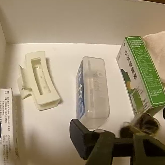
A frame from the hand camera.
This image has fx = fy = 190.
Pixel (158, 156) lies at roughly 80 millimetres from the camera.
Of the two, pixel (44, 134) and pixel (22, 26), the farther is pixel (22, 26).
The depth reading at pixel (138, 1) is 258 millimetres.
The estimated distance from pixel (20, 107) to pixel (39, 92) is 37 millimetres.
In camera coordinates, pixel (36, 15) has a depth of 268 millimetres.
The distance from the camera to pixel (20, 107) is 261 millimetres.
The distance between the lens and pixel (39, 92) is 257 millimetres.
